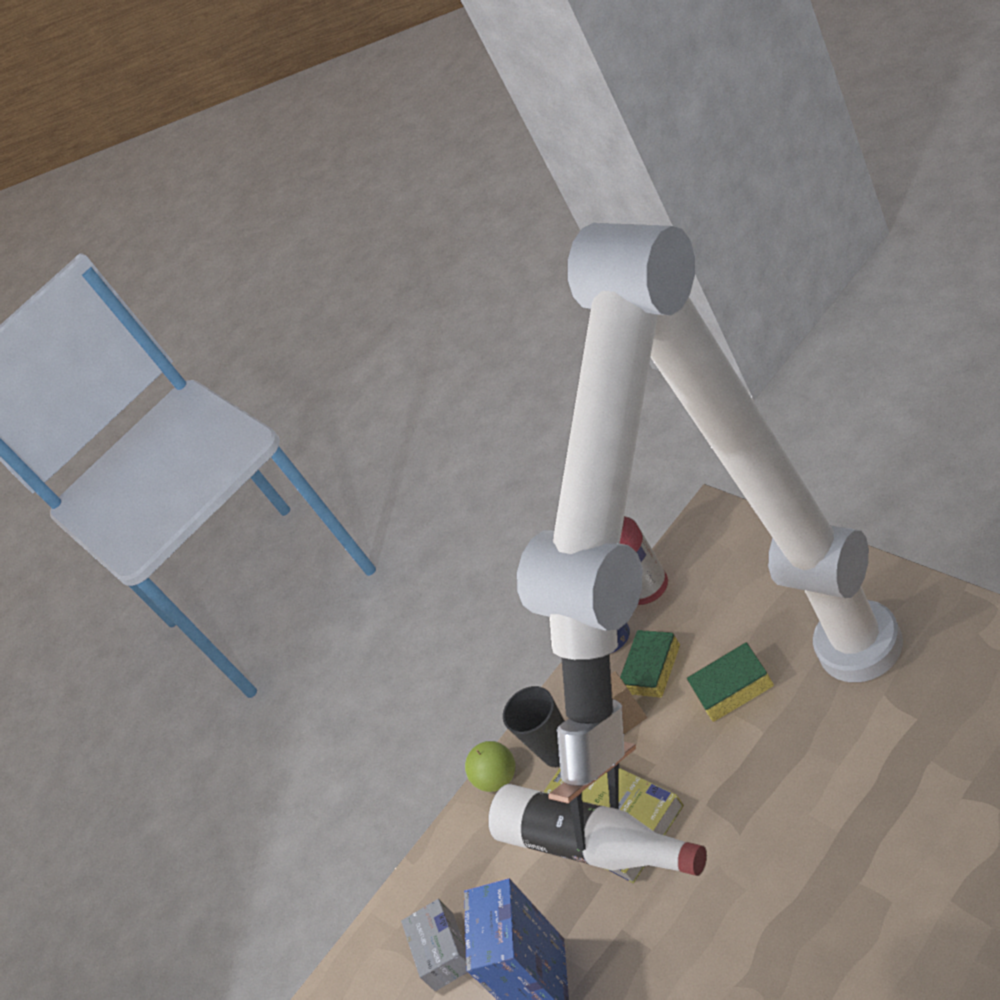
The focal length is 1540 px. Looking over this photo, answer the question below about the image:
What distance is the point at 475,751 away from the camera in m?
2.063

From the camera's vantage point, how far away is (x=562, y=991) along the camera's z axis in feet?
5.994

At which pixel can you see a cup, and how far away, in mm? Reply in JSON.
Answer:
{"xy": [535, 722], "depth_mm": 2072}

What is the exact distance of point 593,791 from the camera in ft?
6.502

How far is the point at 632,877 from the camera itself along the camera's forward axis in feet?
6.238

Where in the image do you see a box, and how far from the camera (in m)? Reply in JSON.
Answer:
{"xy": [513, 945], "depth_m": 1.728}

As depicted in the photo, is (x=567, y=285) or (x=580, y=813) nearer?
(x=580, y=813)

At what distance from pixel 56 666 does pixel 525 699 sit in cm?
205.4

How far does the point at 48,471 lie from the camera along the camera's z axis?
10.930 feet

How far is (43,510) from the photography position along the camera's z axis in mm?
4224

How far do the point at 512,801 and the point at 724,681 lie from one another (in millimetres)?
494

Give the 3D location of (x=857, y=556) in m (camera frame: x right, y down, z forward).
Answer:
(0.426, 0.067, 1.829)

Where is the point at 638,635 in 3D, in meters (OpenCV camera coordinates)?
(0.190, 0.186, 2.112)

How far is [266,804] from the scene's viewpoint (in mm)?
3175

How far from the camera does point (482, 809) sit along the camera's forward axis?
6.810 ft

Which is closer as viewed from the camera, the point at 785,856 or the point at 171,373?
the point at 785,856

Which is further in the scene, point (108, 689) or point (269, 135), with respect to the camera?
point (269, 135)

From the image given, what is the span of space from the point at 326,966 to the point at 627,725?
507 mm

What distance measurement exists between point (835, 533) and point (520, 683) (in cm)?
136.5
